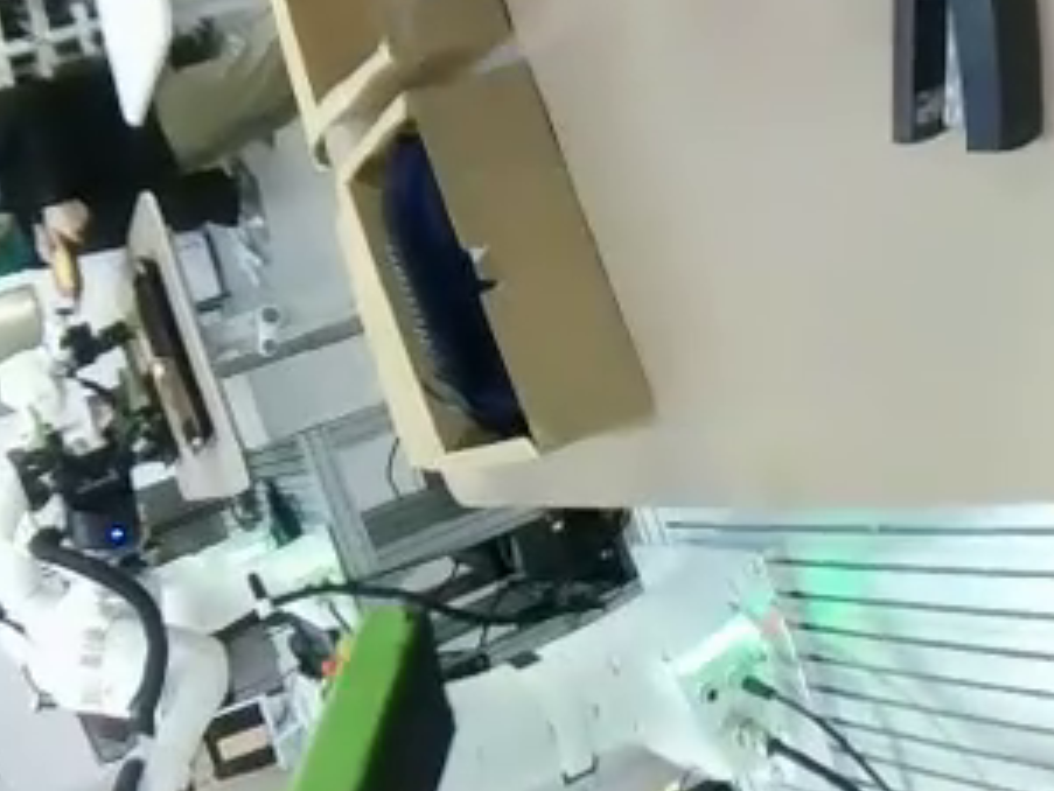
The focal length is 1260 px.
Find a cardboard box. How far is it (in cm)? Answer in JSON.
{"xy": [491, 148], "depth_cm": 76.9}
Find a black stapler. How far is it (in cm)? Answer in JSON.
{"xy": [968, 15], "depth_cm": 44.6}
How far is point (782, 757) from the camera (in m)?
1.021
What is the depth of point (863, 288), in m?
0.589
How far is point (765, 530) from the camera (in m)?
1.008
